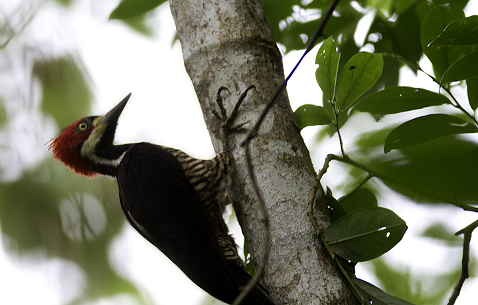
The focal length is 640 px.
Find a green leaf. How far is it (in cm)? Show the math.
Pixel: (399, 100)
Opposite edges: (354, 107), (447, 98)
Apparent size = sqrt((447 - 354)^2 + (107 - 98)^2) = 93 px
Physical size: about 9.0 cm
Depth = focal length * physical size / apparent size = 640 * 9.0 / 93 = 61.9 cm
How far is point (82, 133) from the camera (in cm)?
85.0
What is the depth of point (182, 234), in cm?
69.5
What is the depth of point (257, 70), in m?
0.675
